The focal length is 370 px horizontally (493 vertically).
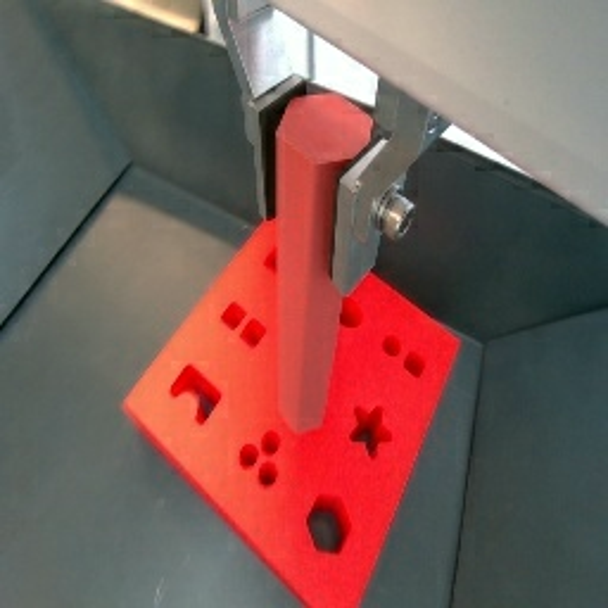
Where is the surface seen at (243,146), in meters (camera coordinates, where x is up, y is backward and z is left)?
(0.139, -0.434, 0.063)

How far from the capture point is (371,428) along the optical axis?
1.180 ft

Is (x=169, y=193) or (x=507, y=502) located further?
(x=169, y=193)

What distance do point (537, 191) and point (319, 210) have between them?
0.293 meters

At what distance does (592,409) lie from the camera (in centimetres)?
31.3

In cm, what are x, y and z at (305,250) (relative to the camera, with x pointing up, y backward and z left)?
(1.5, -14.1, -0.3)

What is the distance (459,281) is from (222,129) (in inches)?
11.84

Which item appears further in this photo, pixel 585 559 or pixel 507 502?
pixel 507 502

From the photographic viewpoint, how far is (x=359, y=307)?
38.1 centimetres

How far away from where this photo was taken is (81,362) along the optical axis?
0.390m

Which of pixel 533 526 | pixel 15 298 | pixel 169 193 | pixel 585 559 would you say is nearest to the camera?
pixel 585 559

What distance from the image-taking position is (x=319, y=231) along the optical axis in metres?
0.136

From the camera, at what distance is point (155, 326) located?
41.3 cm

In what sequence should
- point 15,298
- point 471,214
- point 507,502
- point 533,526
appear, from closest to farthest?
point 533,526 < point 507,502 < point 471,214 < point 15,298

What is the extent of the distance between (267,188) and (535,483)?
314 mm

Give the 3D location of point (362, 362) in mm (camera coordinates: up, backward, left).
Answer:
(-42, -355, -62)

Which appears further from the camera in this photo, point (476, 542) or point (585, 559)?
point (476, 542)

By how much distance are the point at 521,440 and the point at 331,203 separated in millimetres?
315

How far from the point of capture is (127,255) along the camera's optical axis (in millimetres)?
450

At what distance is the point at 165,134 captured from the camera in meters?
0.470

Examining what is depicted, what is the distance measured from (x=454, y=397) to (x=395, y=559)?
144 millimetres

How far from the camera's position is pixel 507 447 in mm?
349

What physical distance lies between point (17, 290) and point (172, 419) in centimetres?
23.7
